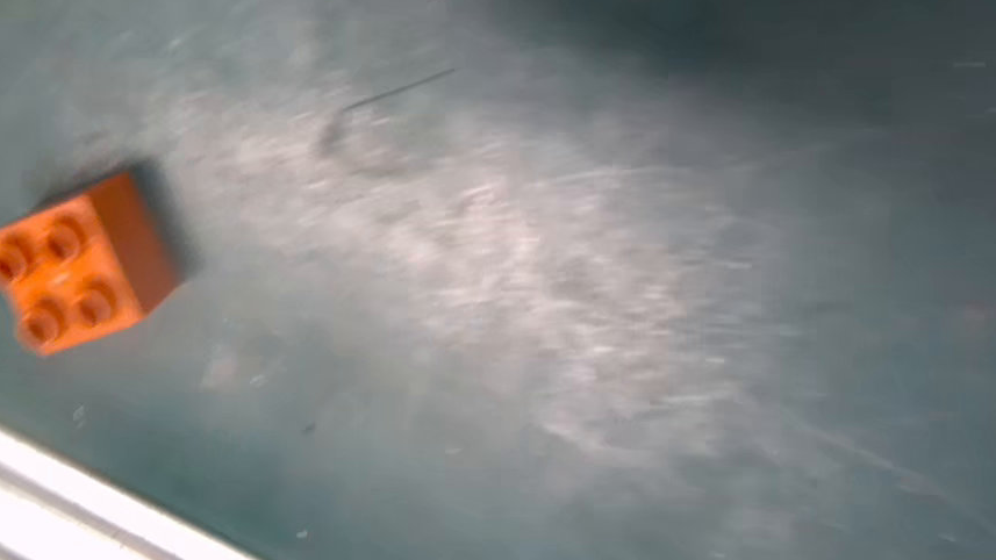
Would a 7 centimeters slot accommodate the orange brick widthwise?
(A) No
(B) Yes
(B)
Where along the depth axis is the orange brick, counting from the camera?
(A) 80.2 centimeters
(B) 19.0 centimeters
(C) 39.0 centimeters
(B)
